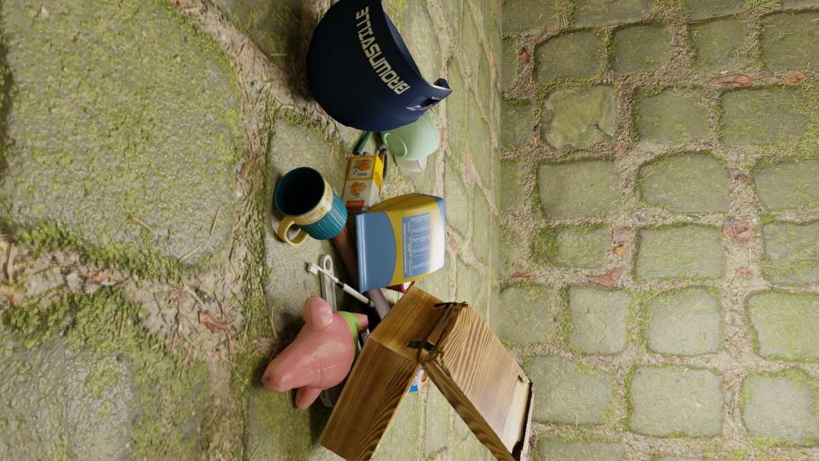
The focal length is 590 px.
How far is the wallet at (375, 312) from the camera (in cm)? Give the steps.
Edge pixels: (363, 292), (378, 325)
Physical size: about 7.1 cm
Size in the image = sqrt((378 - 363)^2 + (325 - 292)^2) = 36 px
Depth = focal length * physical size / size in the image = 590 * 7.1 / 36 = 116.4 cm
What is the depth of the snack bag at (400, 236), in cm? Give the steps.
Edge pixels: (400, 195), (400, 284)
Physical size: about 17.4 cm
Size in the image = 284 - 195 = 89 px
Depth = focal length * physical size / size in the image = 590 * 17.4 / 89 = 115.3 cm
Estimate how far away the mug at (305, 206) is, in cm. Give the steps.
Edge pixels: (298, 167), (298, 245)
Physical size: about 12.3 cm
Size in the image = 245 - 167 = 78 px
Depth = focal length * physical size / size in the image = 590 * 12.3 / 78 = 93.0 cm
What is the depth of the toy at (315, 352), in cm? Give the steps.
Edge pixels: (356, 312), (300, 409)
Physical size: about 17.5 cm
Size in the image = sqrt((356 - 300)^2 + (409 - 312)^2) = 112 px
Depth = focal length * physical size / size in the image = 590 * 17.5 / 112 = 92.2 cm
